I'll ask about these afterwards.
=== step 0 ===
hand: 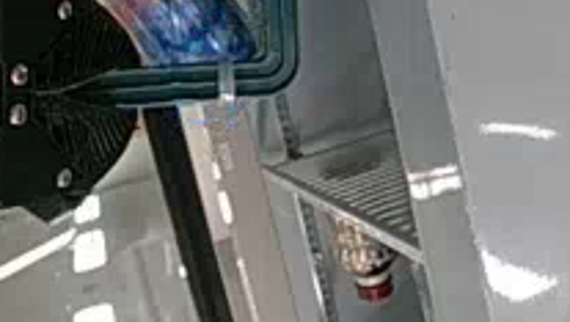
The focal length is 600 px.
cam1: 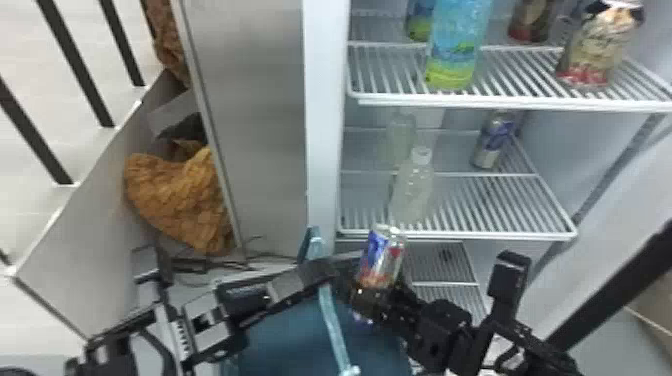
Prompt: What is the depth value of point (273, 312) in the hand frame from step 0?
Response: About 30.3 in.

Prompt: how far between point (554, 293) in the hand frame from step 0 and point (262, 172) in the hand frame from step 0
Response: About 19.0 in.

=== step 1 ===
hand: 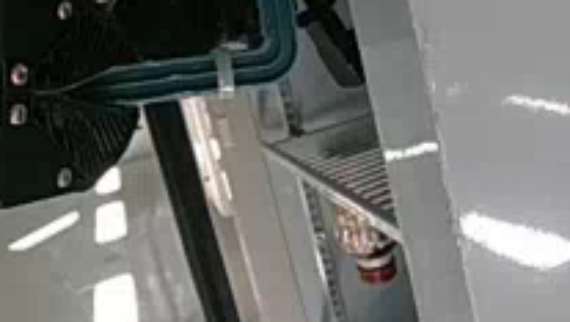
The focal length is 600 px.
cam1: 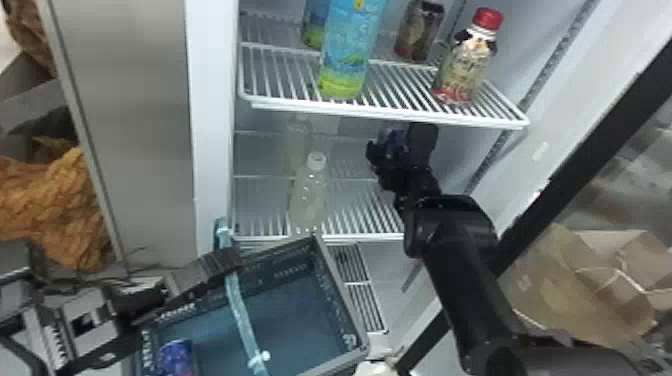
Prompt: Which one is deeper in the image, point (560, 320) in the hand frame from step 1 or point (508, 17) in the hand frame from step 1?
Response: Point (560, 320) in the hand frame from step 1.

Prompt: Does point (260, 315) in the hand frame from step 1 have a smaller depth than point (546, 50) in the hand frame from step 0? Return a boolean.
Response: False

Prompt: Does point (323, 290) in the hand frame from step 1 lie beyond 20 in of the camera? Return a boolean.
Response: True

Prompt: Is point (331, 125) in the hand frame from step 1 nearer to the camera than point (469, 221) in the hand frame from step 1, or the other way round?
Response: Point (469, 221) in the hand frame from step 1.

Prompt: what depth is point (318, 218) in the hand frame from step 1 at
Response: About 28.9 in.

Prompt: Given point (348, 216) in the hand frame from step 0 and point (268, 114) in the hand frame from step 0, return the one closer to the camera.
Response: Point (348, 216) in the hand frame from step 0.

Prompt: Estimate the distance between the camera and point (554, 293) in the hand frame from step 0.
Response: About 9.2 in.

